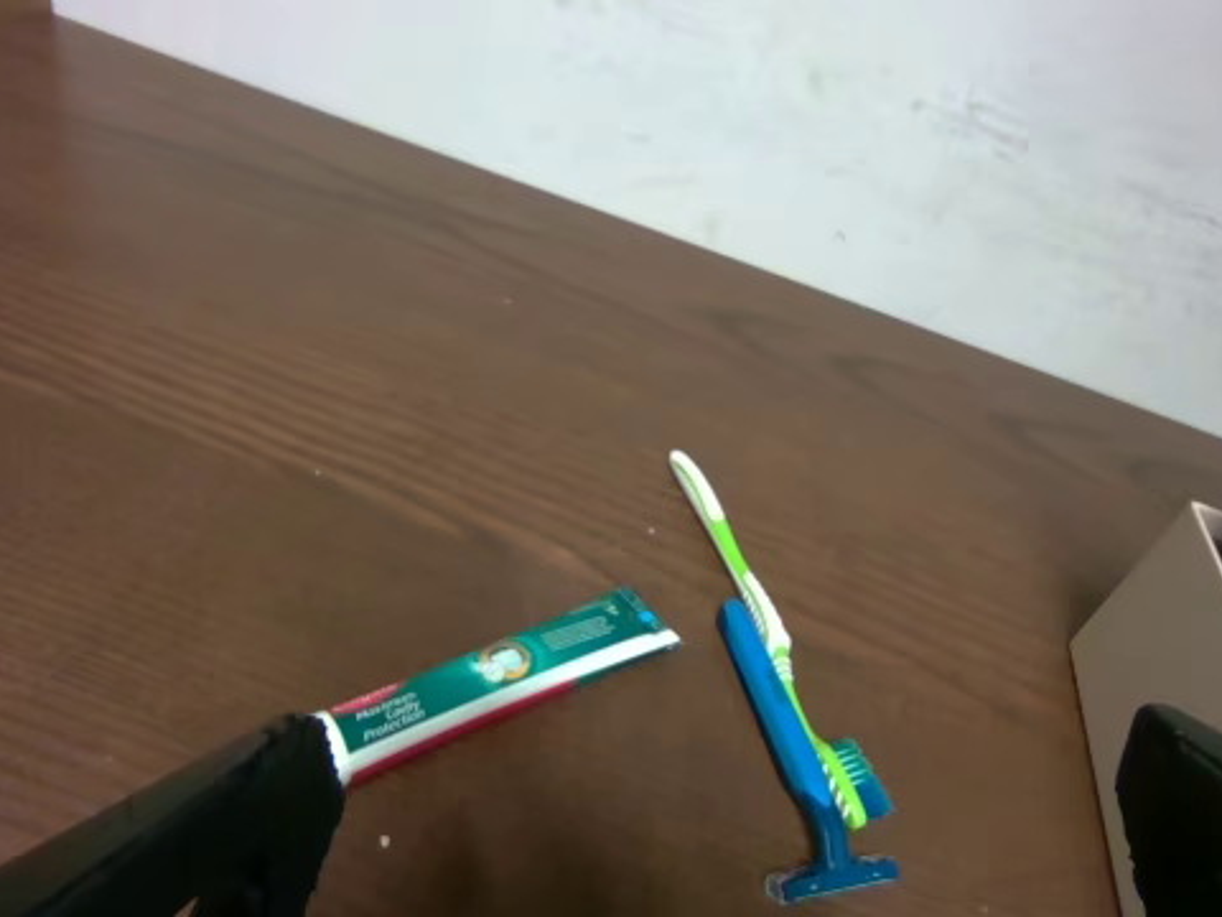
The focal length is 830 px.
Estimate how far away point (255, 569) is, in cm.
28.0
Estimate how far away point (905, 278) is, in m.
0.593
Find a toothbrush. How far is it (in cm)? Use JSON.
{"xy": [851, 780], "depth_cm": 27.3}
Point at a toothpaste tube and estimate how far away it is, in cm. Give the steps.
Pixel: (423, 711)
Edges: (484, 648), (510, 711)
Apparent size = sqrt((510 - 484)^2 + (711 - 648)^2) = 68 px
Actual size: about 2.1 cm
Distance = focal length * actual size / apparent size = 830 * 2.1 / 68 = 25.6 cm
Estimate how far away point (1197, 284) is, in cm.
56.1
